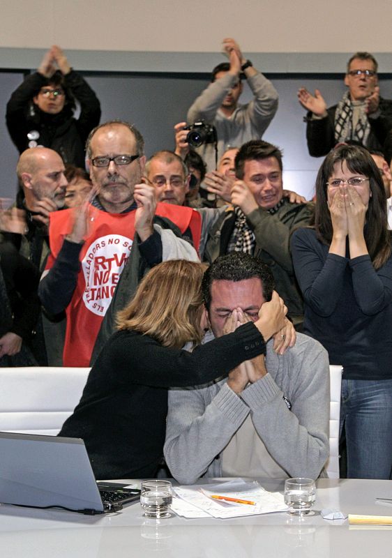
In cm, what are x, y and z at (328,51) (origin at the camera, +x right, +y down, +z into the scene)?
(86, -148, 539)

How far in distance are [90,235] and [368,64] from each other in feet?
7.29

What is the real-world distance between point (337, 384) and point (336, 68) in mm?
3404

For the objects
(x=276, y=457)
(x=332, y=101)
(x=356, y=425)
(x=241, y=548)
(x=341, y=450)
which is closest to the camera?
(x=241, y=548)

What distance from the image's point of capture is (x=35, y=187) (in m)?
3.58

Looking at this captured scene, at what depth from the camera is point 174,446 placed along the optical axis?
2.08 m

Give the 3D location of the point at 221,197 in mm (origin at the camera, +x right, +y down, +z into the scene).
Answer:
(114, -367, 3721)

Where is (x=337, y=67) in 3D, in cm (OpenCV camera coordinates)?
(91, -136, 535)

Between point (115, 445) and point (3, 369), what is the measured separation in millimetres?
449

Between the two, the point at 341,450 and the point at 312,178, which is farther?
the point at 312,178

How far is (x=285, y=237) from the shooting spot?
3344 mm

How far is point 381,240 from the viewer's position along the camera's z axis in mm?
2885

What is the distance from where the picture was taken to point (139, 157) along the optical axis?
3.21 meters

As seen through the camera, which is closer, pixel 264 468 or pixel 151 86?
pixel 264 468

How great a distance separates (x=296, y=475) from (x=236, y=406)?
23 centimetres

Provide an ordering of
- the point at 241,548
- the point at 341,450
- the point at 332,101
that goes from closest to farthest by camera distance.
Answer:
1. the point at 241,548
2. the point at 341,450
3. the point at 332,101

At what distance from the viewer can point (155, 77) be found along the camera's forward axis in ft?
17.7

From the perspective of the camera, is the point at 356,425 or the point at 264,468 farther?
the point at 356,425

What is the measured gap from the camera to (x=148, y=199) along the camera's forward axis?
9.79ft

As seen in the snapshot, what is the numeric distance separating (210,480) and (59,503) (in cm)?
45

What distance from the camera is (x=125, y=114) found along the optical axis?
5402mm

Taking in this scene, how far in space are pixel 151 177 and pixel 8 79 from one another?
1.83 metres

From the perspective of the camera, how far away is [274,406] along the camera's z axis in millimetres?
2029
